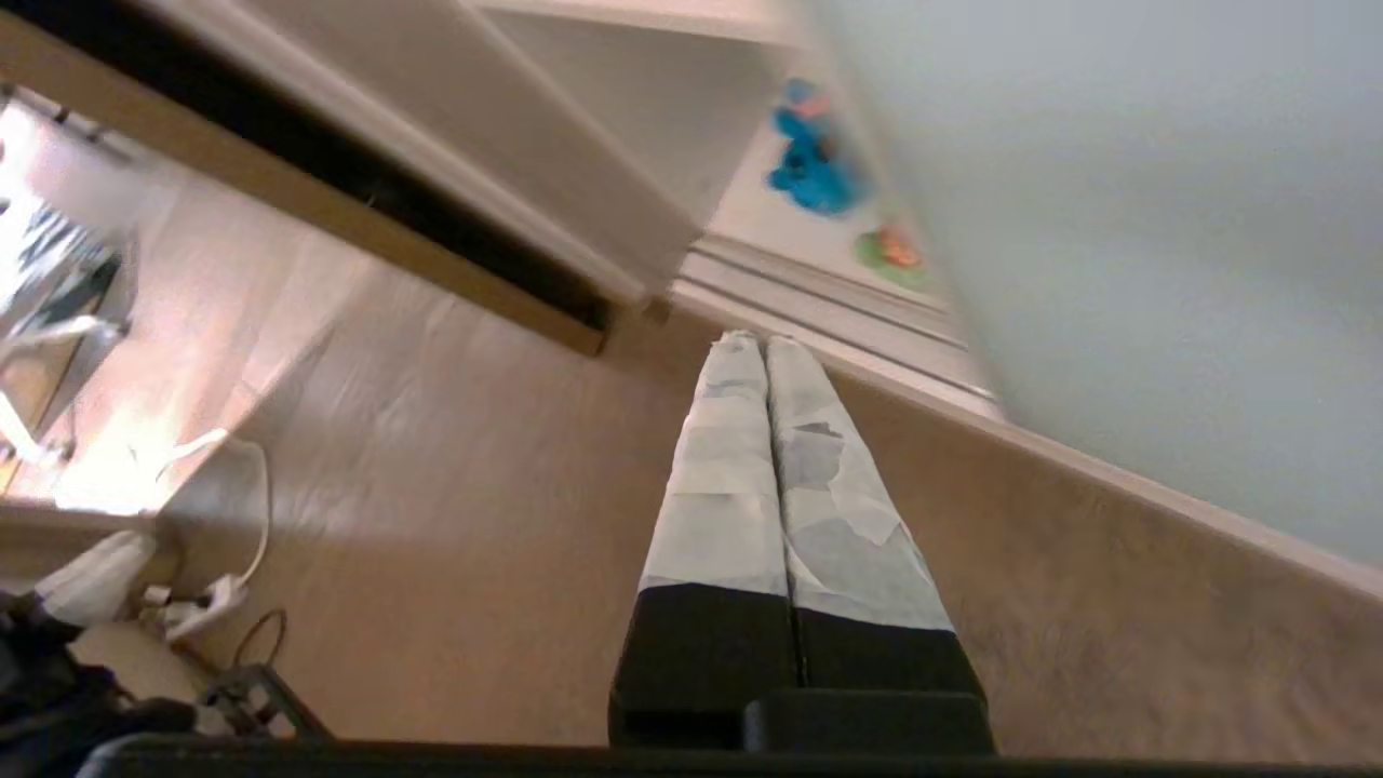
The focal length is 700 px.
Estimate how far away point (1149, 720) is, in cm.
67.6
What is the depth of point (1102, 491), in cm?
74.2
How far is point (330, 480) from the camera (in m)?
1.402
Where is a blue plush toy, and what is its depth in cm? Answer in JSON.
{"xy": [808, 176], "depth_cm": 82.5}
